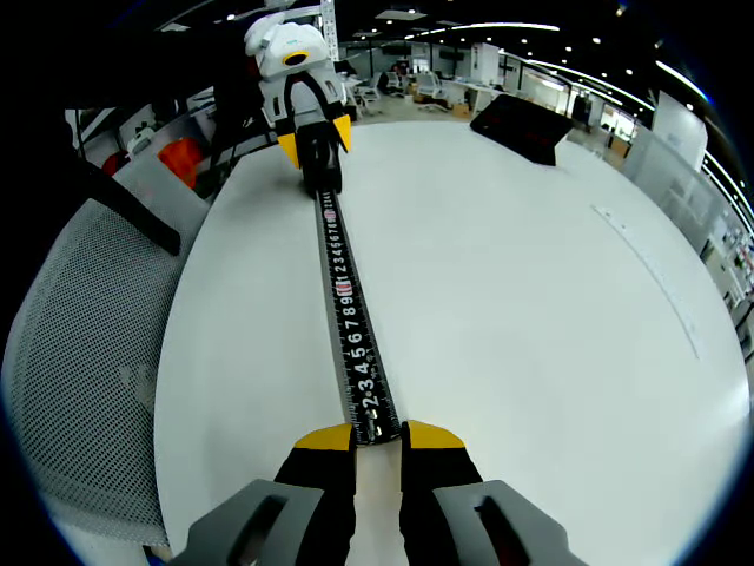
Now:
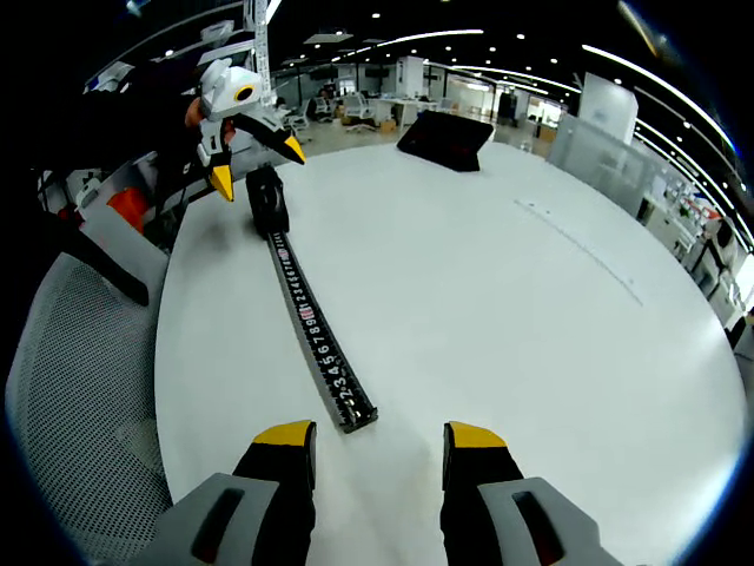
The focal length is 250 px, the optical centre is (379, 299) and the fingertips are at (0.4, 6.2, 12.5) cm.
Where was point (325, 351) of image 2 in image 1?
[357, 341]
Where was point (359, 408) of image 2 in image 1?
[382, 424]
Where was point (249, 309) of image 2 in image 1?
[280, 274]
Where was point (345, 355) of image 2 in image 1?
[379, 350]
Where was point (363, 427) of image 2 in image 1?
[381, 445]
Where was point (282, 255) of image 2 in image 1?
[328, 216]
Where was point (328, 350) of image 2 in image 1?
[360, 340]
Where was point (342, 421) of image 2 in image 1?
[357, 434]
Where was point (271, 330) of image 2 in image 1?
[299, 302]
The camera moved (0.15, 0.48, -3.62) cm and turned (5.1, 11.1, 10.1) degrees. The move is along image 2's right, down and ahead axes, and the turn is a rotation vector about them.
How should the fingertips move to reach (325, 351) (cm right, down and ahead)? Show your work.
Match in image 1: (357, 341)
Lens distortion: small
Without the rotation = (357, 341) rotated by (-5.1, -11.1, -10.1) degrees = (316, 374)
Parallax in y = 374 - 351 = 23 px
Pixels from centre = 374 - 299 = 75 px
Depth = (focal length * move down - pixels from centre * move ahead) / parallax = (250 * 0.48 - 75 * (-3.62)) / 23 = (120 - (-271.5)) / 23 = 391.5 / 23 = 17.0 cm
Right of the camera = (x - centre x) * depth / focal length = (325 - 379) * 17.0 / 250 = -3.7 cm
Down from the camera = (y - centre y) * depth / focal length = (351 - 299) * 17.0 / 250 = 3.5 cm
From the fingertips = (right, down, depth) - fingertips = (-3.7, 3.5, 17.0) - (0.4, 6.2, 12.5) = (-4.1, -2.7, 4.5) cm
If I closed now, would that point be between the fingertips? no
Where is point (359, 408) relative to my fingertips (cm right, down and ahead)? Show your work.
Match in image 1: (382, 424)
Lens distortion: small
Without the rotation = (382, 424) rotated by (-5.1, -11.1, -10.1) degrees = (358, 456)
Parallax in y = 456 - 408 = 48 px
Pixels from centre = 456 - 299 = 157 px
Depth = (focal length * move down - pixels from centre * move ahead) / parallax = (250 * 0.48 - 157 * (-3.62)) / 48 = (120 - (-568.34)) / 48 = 688.34 / 48 = 14.3 cm
Right of the camera ≈ -1.3 cm
Down from the camera ≈ 6.7 cm
From the fingertips = (right, down, depth) - fingertips = (-1.3, 6.7, 14.3) - (0.4, 6.2, 12.5) = (-1.7, 0.5, 1.8) cm
If I closed now, would that point be between the fingertips? no
